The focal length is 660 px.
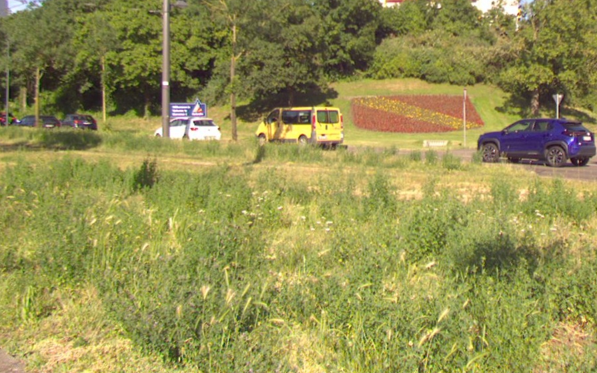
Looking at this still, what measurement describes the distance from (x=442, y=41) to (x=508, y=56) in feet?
20.6

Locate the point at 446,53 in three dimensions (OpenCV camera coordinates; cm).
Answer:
(1199, -1042, 5222)

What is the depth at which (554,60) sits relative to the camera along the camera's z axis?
43.6 m

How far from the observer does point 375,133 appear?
139 feet

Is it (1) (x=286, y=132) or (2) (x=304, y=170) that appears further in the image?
(1) (x=286, y=132)

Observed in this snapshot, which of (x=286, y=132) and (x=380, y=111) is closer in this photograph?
(x=286, y=132)

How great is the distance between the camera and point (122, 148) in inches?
975

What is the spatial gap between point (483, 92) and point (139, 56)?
89.1ft

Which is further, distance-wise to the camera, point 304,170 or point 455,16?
point 455,16

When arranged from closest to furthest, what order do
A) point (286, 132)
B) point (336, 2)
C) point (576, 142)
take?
point (576, 142)
point (286, 132)
point (336, 2)

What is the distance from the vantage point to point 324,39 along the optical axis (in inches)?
2033

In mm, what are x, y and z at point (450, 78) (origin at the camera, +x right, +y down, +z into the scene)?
(12063, -8263, 51288)

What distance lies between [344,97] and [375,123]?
22.8 feet

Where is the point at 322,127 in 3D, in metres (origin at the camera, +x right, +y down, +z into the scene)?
(1.06, -2.50, 29.17)

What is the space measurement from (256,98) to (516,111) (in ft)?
61.8

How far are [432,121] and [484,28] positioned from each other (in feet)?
55.4

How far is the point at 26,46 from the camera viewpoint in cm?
3981

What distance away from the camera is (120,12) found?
55.2m

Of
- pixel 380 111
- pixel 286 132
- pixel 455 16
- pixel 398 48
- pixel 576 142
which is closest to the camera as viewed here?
pixel 576 142

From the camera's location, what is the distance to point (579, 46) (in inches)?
1679

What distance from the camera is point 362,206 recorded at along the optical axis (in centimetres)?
862

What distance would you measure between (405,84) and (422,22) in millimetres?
8992

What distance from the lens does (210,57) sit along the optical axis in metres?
55.9
